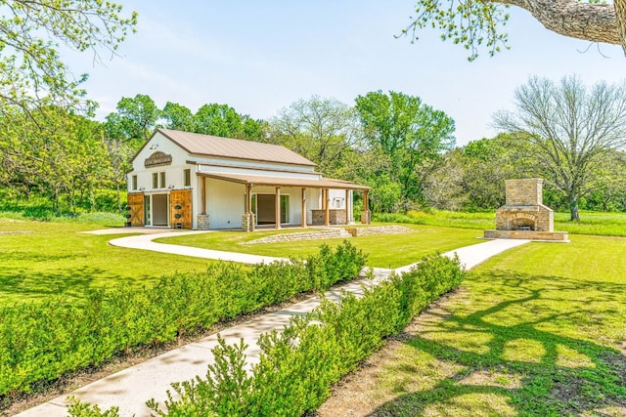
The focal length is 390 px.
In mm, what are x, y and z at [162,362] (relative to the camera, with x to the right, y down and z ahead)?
(-1551, 1596, 4023)

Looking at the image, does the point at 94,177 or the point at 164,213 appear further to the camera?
the point at 164,213

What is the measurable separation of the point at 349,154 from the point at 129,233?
24473 millimetres

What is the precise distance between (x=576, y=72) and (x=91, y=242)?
34277mm

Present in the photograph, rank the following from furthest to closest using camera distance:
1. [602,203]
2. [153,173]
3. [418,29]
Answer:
[602,203] > [153,173] > [418,29]

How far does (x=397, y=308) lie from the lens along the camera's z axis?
5168 millimetres

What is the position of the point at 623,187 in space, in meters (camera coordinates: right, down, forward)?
(22.81, -1.58, 28.61)

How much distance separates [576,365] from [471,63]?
6502 mm

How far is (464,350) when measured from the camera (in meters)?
4.62

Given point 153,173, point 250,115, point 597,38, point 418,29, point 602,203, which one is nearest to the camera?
point 597,38

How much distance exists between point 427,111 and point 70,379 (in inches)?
1860

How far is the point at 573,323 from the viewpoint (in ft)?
18.6

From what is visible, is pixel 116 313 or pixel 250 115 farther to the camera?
pixel 250 115

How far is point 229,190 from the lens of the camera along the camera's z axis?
2245cm

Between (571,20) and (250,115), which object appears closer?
(571,20)

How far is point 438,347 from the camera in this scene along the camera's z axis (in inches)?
186

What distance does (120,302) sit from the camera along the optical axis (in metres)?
4.43

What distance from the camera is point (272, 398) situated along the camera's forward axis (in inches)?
104

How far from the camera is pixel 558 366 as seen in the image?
4.17 meters

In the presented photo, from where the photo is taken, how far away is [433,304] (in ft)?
22.2

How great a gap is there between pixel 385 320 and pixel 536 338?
205cm

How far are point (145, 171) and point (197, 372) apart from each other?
22.9 meters

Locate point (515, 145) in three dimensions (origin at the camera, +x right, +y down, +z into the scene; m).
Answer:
(17.11, -5.36, 32.84)
